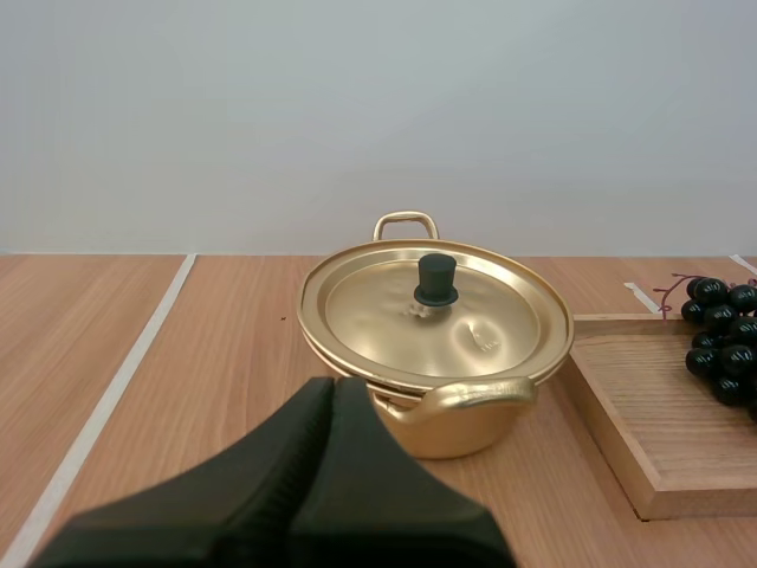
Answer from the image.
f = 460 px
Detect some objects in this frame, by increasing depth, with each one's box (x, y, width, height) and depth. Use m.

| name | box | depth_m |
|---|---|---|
| gold pot lid | [298, 212, 276, 182] | 0.269 |
| wooden tray | [561, 315, 196, 204] | 0.274 |
| black grape bunch | [681, 277, 76, 144] | 0.303 |

